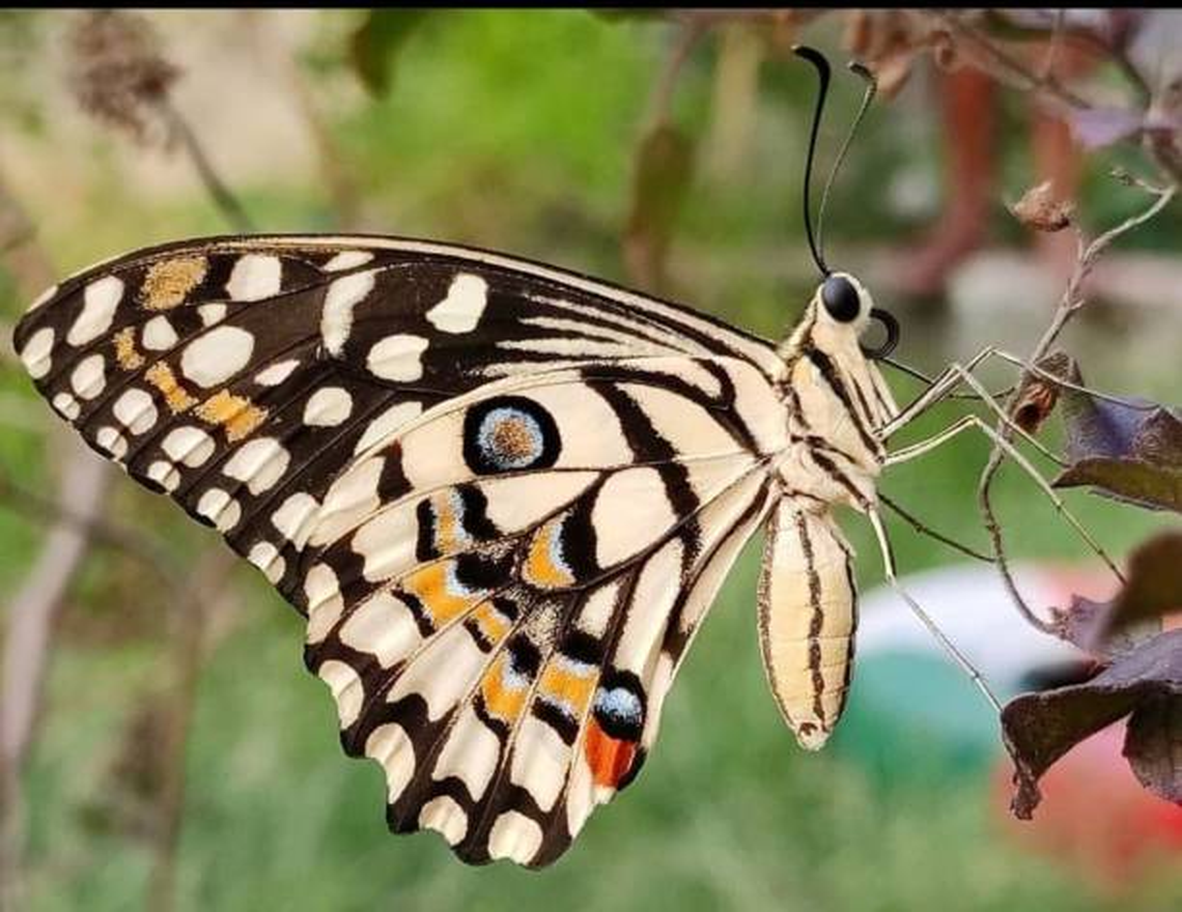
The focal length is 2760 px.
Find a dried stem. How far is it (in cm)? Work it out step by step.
Position in the image: (1036, 354)
Opposite edges: (1001, 574), (1136, 180)
Span in pixels = √((1136 − 1001)² + (574 − 180)²) = 416 px
Actual span ≈ 2.4 cm
Distance = focal length × actual span / span in pixels = 2760 × 2.4 / 416 = 15.9 cm
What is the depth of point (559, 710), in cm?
19.9
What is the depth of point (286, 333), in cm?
19.7
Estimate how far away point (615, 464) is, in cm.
20.7
